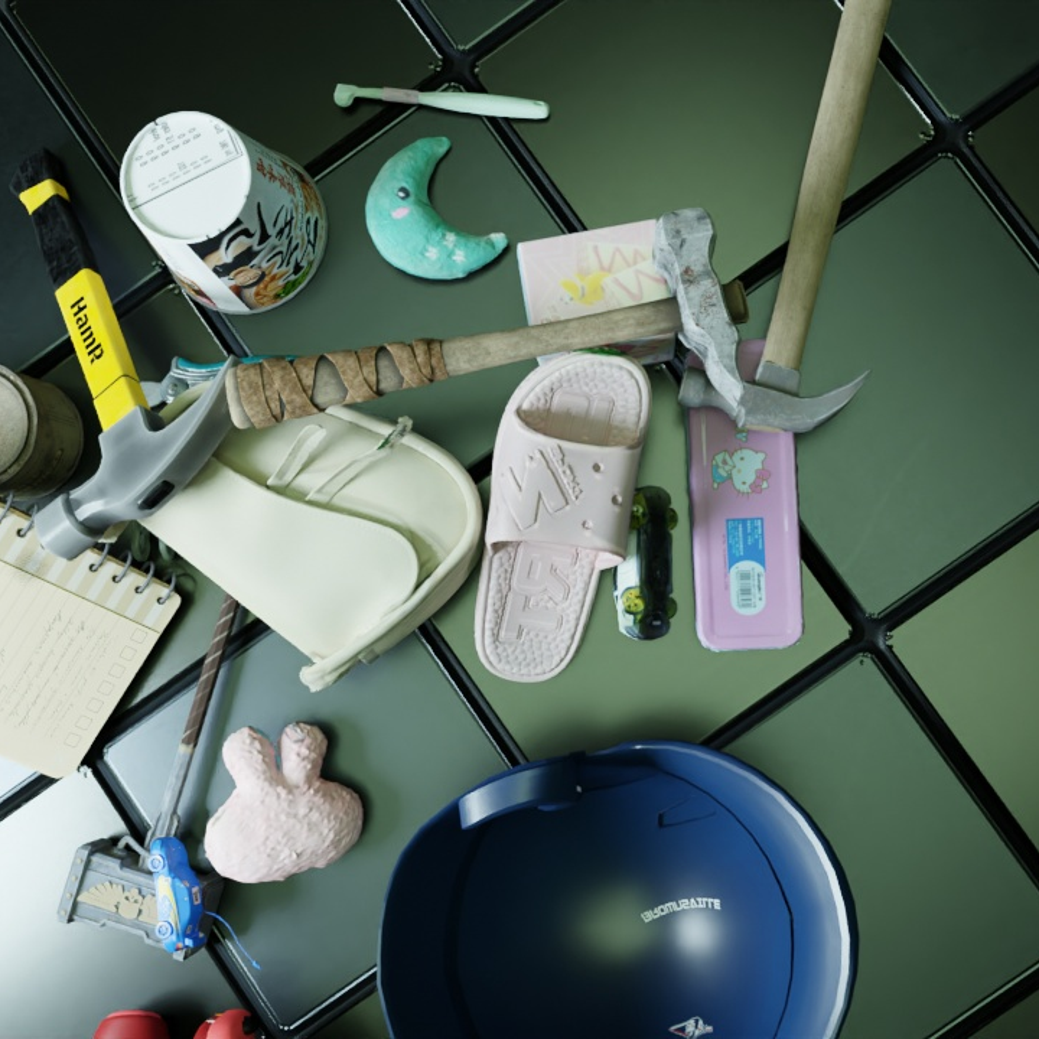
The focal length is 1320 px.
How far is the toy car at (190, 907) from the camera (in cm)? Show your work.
Edges: (150, 842), (206, 940)
Physical span ≈ 7.4 cm
Apparent span = √((206 − 150)² + (940 − 842)²) = 113 px
Depth = focal length × physical span ÷ apparent span = 1320 × 7.4 ÷ 113 = 86.4 cm
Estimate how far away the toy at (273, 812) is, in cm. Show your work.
Edges: (289, 723), (289, 877)
Physical span ≈ 10.5 cm
Apparent span = 877 − 723 = 154 px
Depth = focal length × physical span ÷ apparent span = 1320 × 10.5 ÷ 154 = 90.0 cm
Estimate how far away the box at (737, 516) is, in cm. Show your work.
Edges: (716, 409), (726, 652)
Physical span ≈ 16.6 cm
Apparent span = √((726 − 716)² + (652 − 409)²) = 243 px
Depth = focal length × physical span ÷ apparent span = 1320 × 16.6 ÷ 243 = 90.2 cm
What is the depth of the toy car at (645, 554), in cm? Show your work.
Edges: (646, 485), (644, 639)
Physical span ≈ 10.5 cm
Apparent span = √((646 − 644)² + (639 − 485)²) = 154 px
Depth = focal length × physical span ÷ apparent span = 1320 × 10.5 ÷ 154 = 90.0 cm
